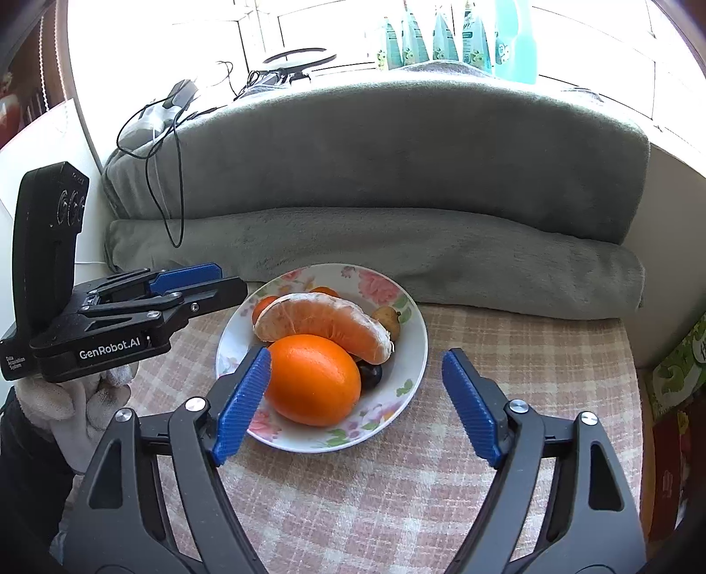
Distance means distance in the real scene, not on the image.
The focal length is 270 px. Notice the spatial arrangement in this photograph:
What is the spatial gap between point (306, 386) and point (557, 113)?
28.1cm

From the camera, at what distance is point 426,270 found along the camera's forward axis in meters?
0.248

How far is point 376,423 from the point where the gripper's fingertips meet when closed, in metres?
0.069

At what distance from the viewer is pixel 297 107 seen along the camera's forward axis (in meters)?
0.211

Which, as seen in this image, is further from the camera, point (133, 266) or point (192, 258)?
point (133, 266)

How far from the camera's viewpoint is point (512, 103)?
15.7 cm

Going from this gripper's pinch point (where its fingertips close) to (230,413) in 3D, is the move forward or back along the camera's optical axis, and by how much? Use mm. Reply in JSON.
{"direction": "back", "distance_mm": 59}

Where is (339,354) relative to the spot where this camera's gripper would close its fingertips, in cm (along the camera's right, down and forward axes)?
(-1.1, 1.3, 4.5)

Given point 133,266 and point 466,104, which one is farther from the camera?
point 133,266

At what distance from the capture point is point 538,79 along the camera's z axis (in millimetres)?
318

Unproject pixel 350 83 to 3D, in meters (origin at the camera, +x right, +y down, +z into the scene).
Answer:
(-0.004, -0.170, 0.193)

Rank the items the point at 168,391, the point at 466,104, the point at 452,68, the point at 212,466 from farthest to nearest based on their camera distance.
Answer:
1. the point at 168,391
2. the point at 452,68
3. the point at 466,104
4. the point at 212,466

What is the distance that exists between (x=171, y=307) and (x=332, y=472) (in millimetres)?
158

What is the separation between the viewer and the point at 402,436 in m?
0.179

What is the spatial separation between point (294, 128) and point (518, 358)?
0.296 metres

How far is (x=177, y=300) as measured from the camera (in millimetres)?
122

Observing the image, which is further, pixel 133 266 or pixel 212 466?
pixel 133 266

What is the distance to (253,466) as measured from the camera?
0.171m

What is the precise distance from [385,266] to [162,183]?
0.347 meters

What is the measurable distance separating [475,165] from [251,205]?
9.96 inches

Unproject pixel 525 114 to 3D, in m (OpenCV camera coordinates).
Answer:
(0.138, -0.133, 0.158)

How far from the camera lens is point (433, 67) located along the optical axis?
0.211 m

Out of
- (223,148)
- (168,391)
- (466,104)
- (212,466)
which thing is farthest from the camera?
(223,148)

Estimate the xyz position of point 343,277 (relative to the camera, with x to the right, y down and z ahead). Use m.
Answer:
(-0.010, -0.002, 0.267)

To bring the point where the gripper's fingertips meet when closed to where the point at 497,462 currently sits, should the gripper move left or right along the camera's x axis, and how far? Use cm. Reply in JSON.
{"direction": "right", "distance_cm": 3.9}

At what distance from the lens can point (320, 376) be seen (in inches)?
6.22

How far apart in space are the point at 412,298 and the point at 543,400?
16.0 cm
